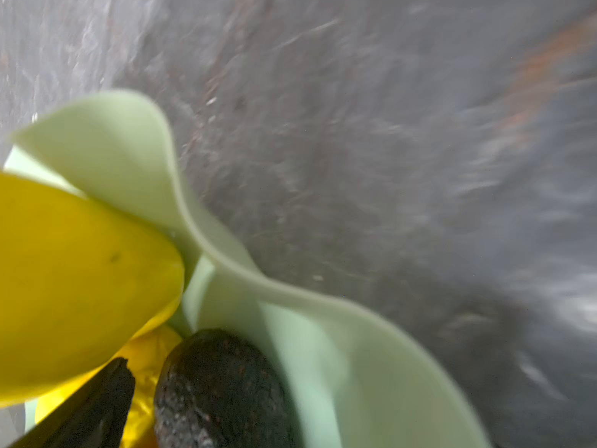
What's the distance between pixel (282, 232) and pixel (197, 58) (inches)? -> About 3.3in, straight-line.
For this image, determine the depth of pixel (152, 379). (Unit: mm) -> The depth is 109mm.
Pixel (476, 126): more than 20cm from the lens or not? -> No
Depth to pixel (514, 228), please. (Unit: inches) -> Depth: 3.2in.
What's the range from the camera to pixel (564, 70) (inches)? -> Around 2.8in.
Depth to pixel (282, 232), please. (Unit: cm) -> Pixel (282, 232) sits about 10.8cm away.
